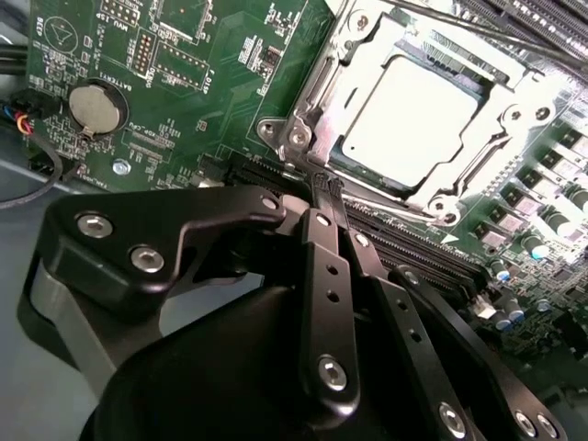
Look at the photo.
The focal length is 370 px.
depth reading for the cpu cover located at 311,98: 13.8 cm.
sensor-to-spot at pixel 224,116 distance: 15.1 cm.
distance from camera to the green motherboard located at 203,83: 14.3 cm.
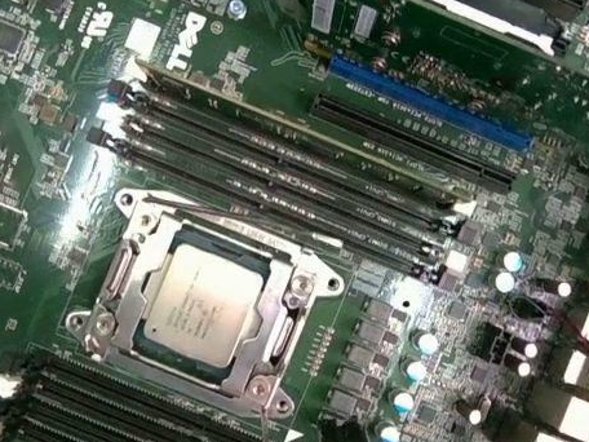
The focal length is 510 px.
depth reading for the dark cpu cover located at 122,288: 20.7 cm.
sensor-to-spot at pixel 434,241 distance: 20.9 cm.
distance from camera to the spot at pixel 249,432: 21.1 cm.
